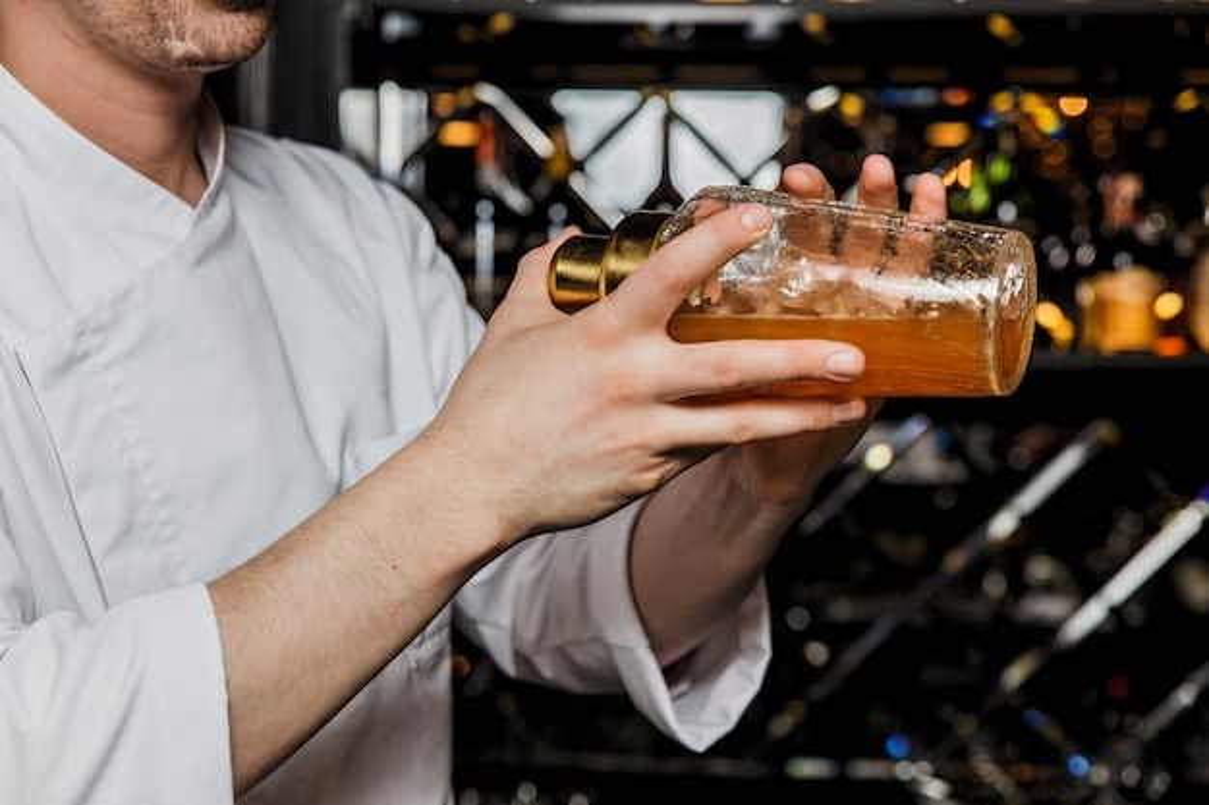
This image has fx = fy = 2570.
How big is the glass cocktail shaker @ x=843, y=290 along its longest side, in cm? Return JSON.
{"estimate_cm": 21.7}
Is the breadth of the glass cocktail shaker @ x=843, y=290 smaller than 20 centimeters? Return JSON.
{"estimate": true}
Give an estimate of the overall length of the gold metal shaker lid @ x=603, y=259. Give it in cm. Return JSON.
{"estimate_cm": 6.9}
